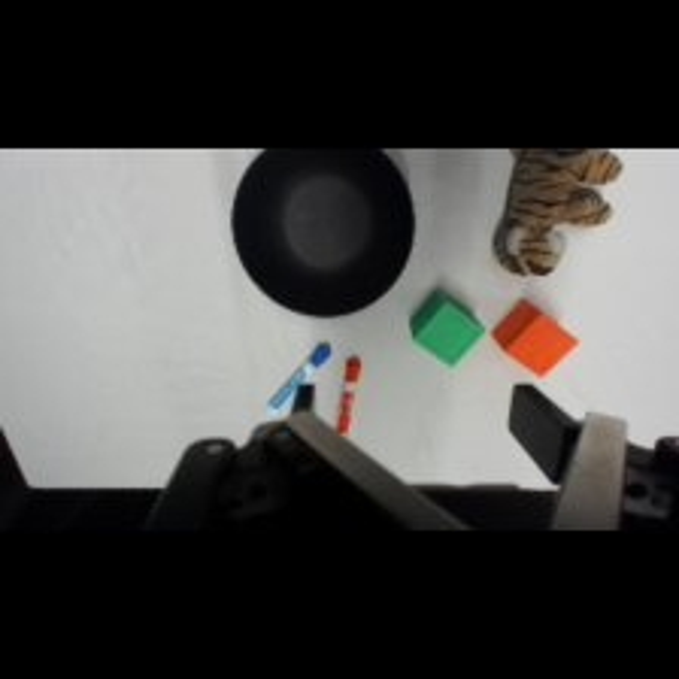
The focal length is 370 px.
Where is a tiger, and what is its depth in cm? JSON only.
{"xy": [553, 204], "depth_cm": 32.7}
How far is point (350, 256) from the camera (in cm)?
41.4
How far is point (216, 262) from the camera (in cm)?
42.7
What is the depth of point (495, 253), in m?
0.402
